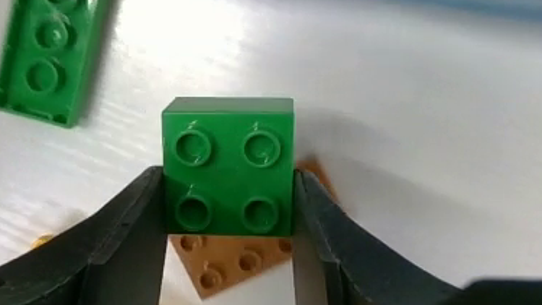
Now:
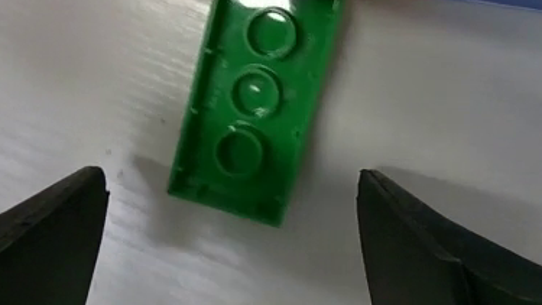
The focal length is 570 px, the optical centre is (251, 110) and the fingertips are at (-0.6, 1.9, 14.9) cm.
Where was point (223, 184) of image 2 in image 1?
[31, 99]
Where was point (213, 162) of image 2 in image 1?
[23, 84]
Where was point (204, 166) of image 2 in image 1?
[17, 87]
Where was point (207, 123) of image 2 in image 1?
[19, 55]
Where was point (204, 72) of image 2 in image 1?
[16, 19]
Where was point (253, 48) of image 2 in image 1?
[50, 3]
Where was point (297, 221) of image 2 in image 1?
[79, 122]
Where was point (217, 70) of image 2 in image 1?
[25, 18]
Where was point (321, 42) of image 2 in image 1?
out of view
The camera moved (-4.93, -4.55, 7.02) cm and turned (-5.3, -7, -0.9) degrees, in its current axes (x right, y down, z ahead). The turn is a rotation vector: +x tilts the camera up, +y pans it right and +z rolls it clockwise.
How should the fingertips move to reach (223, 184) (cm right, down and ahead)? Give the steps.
Match in image 1: (31, 99)
Lens distortion: small
Corrected for the turn = (31, 99) rotated by (5.3, 7, 0.9) degrees = (107, 45)
Parallax in y = 45 - 184 = -139 px
Pixels from centre = 45 - 110 = -65 px
Depth = (focal length * move down - pixels from centre * move ahead) / parallax = (570 * (-4.55) - (-65) * 7.02) / (-139) = (-2593.5 - (-456.3)) / (-139) = -2137.2 / (-139) = 15.4 cm
Right of the camera = (x - centre x) * depth / focal length = (223 - 251) * 15.4 / 570 = -0.8 cm
Down from the camera = (y - centre y) * depth / focal length = (184 - 110) * 15.4 / 570 = 2.0 cm
Offset = (right, down, depth) - fingertips = (-0.8, 2.0, 15.4) - (-0.6, 1.9, 14.9) = (-0.2, 0.1, 0.5) cm
Would closing now pinch that exact spot? yes
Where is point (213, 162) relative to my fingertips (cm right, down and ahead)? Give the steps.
Match in image 1: (23, 84)
Lens distortion: small
Corrected for the turn = (23, 84) rotated by (5.3, 7, 0.9) degrees = (100, 30)
Parallax in y = 30 - 162 = -132 px
Pixels from centre = 30 - 110 = -80 px
Depth = (focal length * move down - pixels from centre * move ahead) / parallax = (570 * (-4.55) - (-80) * 7.02) / (-132) = (-2593.5 - (-561.6)) / (-132) = -2031.9 / (-132) = 15.4 cm
Right of the camera = (x - centre x) * depth / focal length = (213 - 251) * 15.4 / 570 = -1.0 cm
Down from the camera = (y - centre y) * depth / focal length = (162 - 110) * 15.4 / 570 = 1.4 cm
Offset = (right, down, depth) - fingertips = (-1.0, 1.4, 15.4) - (-0.6, 1.9, 14.9) = (-0.4, -0.5, 0.5) cm
Would closing now pinch that exact spot? maybe
